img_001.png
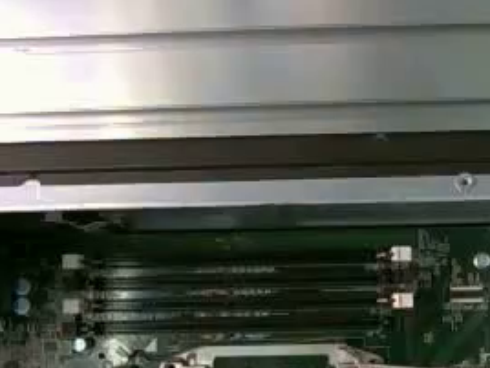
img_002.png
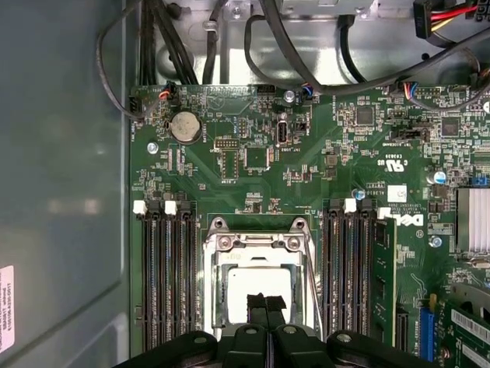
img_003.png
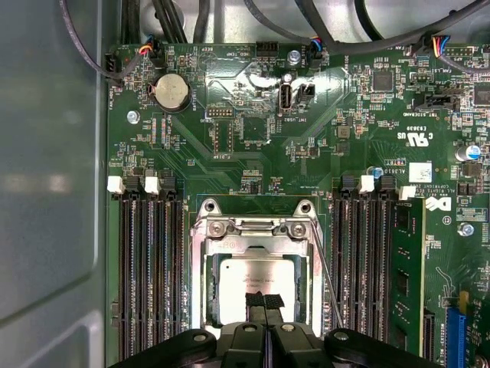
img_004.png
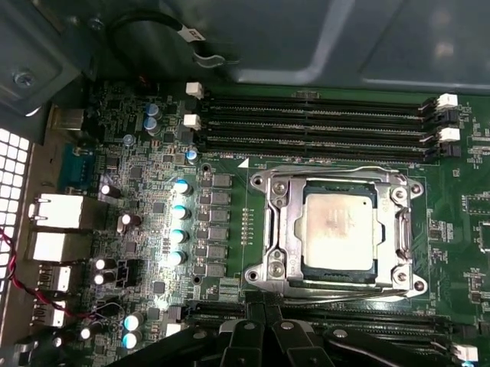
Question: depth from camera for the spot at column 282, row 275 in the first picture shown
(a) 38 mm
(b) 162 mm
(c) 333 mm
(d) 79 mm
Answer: c

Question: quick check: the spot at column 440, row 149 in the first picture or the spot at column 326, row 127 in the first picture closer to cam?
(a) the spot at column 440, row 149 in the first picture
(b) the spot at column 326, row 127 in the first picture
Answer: a

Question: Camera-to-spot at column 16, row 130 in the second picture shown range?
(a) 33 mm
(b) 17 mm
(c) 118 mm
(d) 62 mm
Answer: c

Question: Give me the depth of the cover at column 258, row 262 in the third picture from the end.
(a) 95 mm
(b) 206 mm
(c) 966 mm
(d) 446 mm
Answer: b

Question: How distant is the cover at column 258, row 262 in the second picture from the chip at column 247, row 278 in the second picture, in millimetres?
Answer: 13 mm

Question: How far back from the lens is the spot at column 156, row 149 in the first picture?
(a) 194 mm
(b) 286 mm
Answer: a

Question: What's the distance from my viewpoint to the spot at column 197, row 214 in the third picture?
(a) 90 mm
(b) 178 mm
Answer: b

